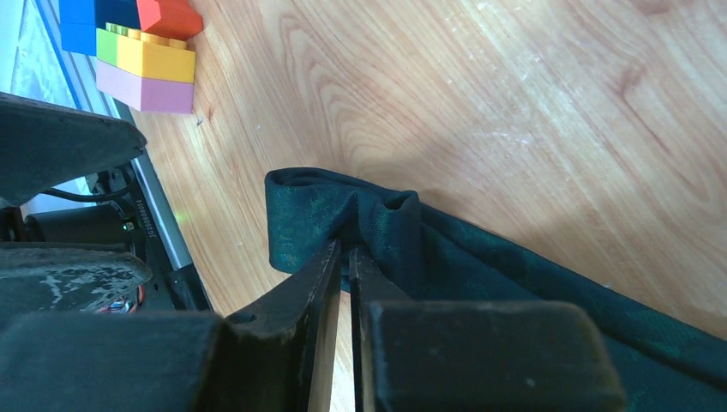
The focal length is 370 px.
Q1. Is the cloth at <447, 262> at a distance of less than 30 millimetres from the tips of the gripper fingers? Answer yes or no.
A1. No.

